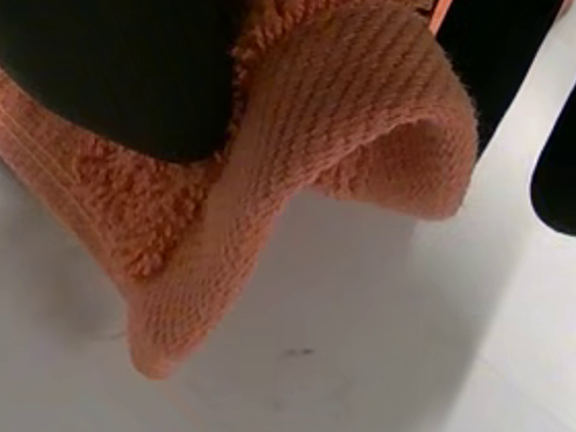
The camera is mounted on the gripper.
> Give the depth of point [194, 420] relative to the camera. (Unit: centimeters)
13.8 cm from the camera.
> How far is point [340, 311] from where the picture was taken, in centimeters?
Somewhere near 16.9 cm.
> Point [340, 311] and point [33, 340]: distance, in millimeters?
63 mm
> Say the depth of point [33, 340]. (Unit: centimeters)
13.5 cm.
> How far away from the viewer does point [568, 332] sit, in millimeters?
It's 198 mm away.
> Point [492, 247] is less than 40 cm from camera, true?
yes
